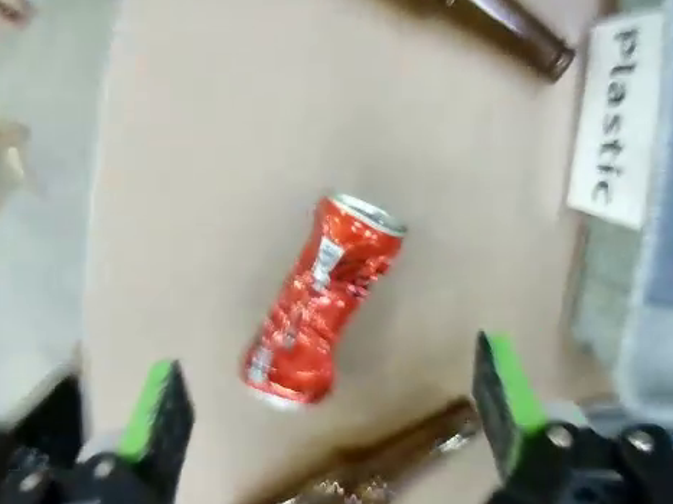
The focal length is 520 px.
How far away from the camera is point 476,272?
308mm

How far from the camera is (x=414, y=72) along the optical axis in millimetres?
296

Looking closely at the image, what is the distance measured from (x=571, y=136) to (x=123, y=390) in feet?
1.155

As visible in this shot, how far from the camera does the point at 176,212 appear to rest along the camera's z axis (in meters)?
0.330

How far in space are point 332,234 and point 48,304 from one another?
1.472 m

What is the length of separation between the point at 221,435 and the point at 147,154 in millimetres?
201

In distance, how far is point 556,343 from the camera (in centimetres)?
30.7

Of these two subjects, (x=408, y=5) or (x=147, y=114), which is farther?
(x=147, y=114)

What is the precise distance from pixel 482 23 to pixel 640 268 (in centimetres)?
15.0

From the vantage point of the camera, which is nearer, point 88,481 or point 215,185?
point 88,481

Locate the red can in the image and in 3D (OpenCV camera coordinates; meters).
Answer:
(323, 300), at (-0.007, 0.026, 0.280)

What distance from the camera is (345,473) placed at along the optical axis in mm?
303

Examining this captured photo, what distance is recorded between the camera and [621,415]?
29.3cm

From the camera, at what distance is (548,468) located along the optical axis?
0.281 feet

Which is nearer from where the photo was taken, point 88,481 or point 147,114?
point 88,481

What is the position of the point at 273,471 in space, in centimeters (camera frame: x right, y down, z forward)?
(-4.3, 15.7, 34.8)

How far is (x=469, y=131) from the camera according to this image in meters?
0.297

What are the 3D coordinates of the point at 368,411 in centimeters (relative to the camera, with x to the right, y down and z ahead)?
(2.1, 10.4, 33.1)
